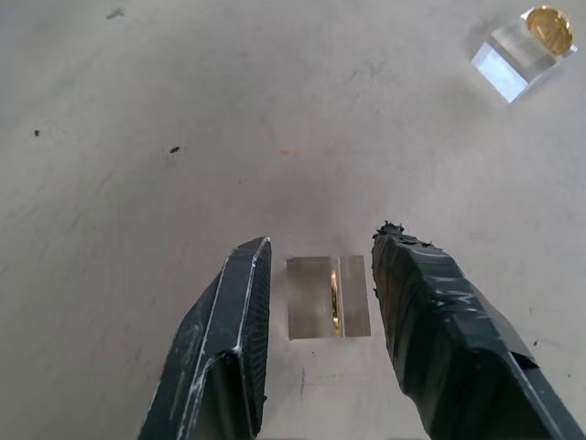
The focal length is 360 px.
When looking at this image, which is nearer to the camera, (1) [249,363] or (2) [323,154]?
(1) [249,363]

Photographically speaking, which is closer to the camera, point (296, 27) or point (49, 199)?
point (49, 199)

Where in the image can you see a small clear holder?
[329, 309]

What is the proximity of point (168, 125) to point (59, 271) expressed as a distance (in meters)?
0.073

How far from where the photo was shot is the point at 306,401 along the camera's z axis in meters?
0.119

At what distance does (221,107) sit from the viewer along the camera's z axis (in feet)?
0.527

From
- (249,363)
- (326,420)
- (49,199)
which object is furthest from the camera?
(49,199)

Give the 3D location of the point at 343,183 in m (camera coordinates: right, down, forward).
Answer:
(0.023, -0.015, 0.150)

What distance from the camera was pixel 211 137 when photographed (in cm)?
15.5

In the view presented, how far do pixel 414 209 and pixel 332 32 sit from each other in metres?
0.099

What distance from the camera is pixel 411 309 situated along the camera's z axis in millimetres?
72

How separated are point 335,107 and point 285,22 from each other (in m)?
0.055

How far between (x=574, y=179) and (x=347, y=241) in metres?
0.107

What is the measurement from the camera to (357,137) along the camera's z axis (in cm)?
15.9

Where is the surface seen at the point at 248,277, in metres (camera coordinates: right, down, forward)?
(-0.008, 0.012, 0.074)

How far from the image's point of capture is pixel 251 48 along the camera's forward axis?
6.80 inches

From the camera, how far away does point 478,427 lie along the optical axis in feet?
0.200

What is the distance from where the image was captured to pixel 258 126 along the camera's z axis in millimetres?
158
